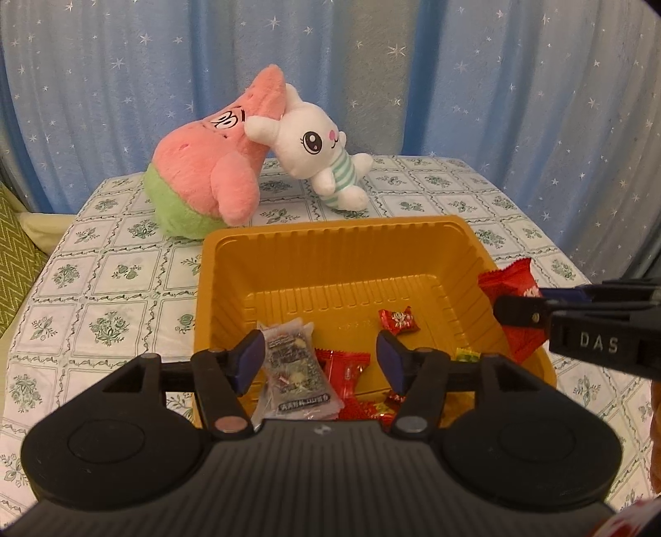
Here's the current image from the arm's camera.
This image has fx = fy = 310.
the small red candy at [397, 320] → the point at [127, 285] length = 29.7cm
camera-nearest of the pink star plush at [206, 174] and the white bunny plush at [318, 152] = The pink star plush
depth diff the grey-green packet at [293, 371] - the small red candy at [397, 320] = -7.7cm
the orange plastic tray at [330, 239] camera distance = 29.1cm
